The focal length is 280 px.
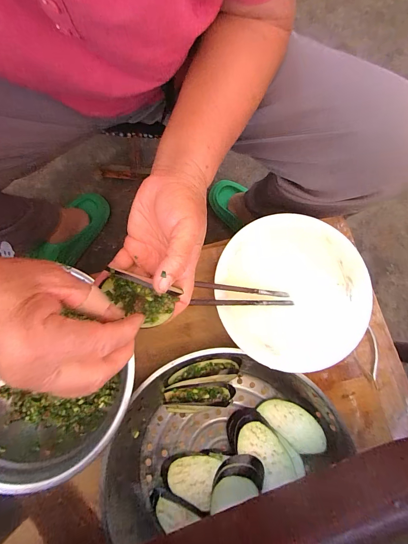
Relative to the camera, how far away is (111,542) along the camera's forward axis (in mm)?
358

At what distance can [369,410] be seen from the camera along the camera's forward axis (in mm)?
422

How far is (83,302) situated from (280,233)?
0.277 m

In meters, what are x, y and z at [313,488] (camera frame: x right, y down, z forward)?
(0.094, 0.185, 0.278)

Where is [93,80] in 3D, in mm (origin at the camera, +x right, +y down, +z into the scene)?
(-112, -194, 249)

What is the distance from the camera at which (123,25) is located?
0.179 metres

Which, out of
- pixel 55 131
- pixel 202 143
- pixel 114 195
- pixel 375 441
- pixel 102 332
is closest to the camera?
pixel 102 332

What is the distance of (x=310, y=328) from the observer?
379mm

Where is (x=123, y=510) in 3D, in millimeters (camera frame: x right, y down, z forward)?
(-101, 286, 379)

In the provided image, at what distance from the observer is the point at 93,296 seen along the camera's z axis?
0.667ft

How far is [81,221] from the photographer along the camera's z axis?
2.018ft

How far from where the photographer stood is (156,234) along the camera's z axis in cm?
27.3

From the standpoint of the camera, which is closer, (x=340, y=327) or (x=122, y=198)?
(x=340, y=327)

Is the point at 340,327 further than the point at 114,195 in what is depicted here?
No

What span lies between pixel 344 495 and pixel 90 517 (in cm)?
32.6

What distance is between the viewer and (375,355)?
43.8 cm

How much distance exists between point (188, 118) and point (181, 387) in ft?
1.070

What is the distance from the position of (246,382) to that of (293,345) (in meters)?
0.095

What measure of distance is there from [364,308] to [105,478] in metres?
0.377

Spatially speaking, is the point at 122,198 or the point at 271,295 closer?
the point at 271,295

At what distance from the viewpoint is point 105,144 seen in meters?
0.698

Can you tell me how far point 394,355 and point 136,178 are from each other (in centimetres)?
63.9

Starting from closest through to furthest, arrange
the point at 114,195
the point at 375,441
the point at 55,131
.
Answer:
the point at 55,131
the point at 375,441
the point at 114,195
